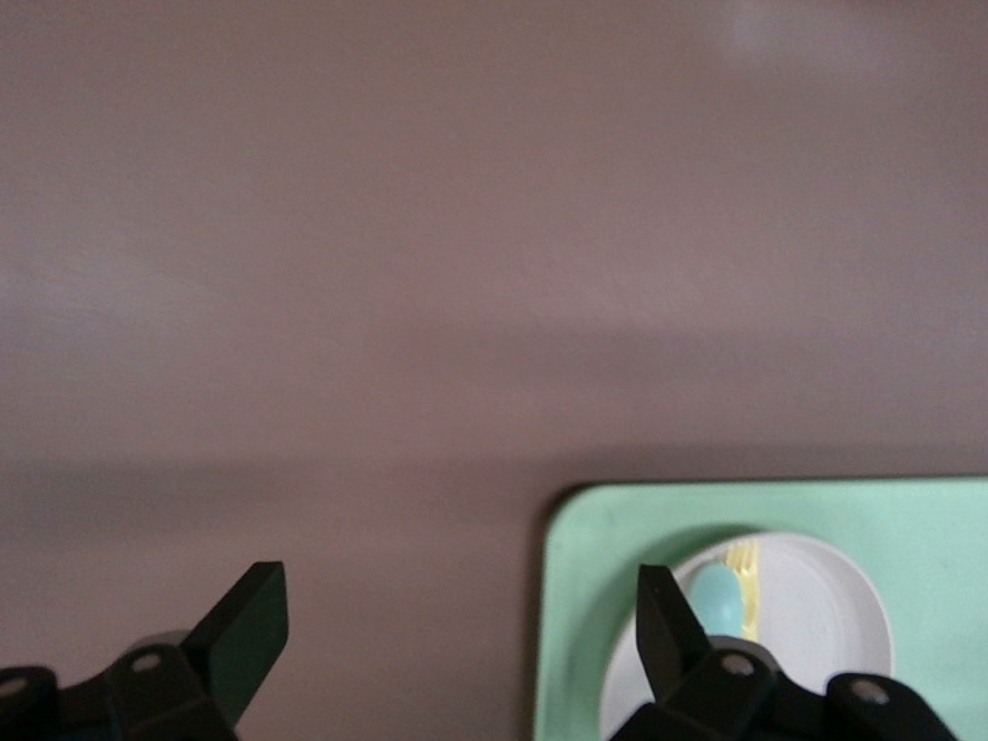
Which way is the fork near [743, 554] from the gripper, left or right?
Easy: right.
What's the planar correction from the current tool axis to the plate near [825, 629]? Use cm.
Move 21.7 centimeters right and 11.6 centimeters down.
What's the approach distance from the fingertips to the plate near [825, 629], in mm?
204 millimeters ahead.
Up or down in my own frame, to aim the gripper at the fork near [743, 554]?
It's down in the gripper's frame.
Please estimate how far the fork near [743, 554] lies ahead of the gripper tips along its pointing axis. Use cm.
Approximately 18.6 centimeters.
